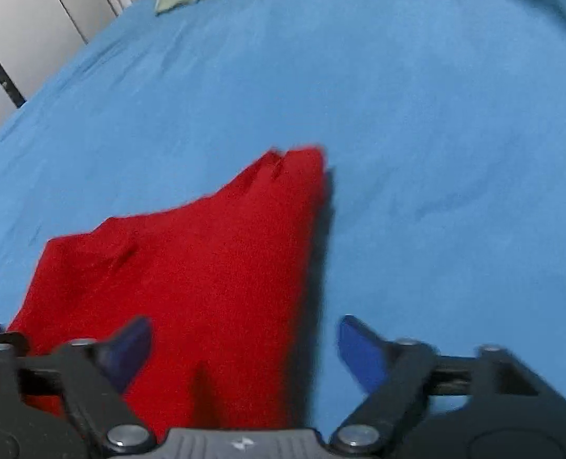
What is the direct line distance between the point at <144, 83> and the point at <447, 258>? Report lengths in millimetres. About 490 mm
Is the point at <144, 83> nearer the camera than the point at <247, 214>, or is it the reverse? The point at <247, 214>
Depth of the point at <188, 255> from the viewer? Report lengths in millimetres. About 211 mm
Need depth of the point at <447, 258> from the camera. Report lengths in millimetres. About 188 mm
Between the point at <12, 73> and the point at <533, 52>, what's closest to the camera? The point at <533, 52>
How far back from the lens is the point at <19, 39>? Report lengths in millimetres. About 1119 mm
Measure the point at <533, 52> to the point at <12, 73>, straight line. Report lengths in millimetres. About 1511 mm
